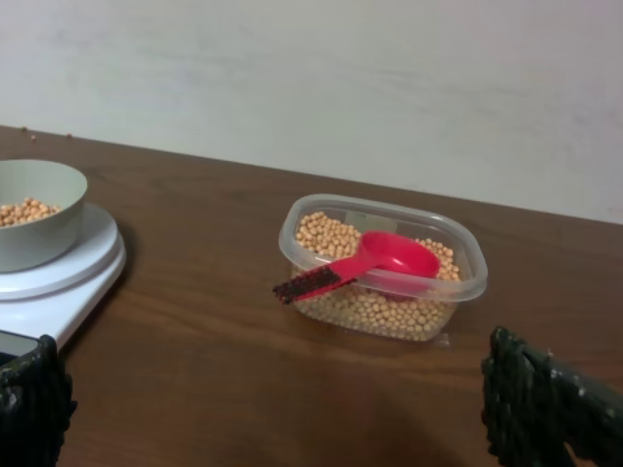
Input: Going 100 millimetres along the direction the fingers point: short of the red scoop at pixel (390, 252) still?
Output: yes
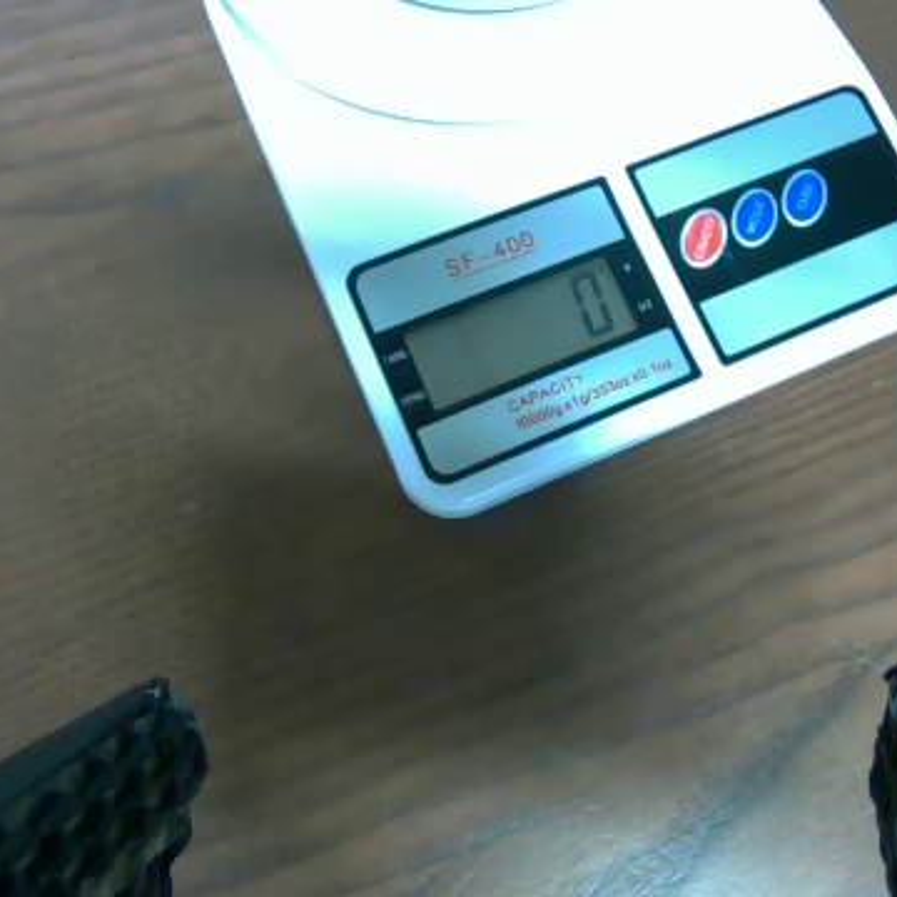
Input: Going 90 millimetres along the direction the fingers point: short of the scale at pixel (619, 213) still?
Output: yes
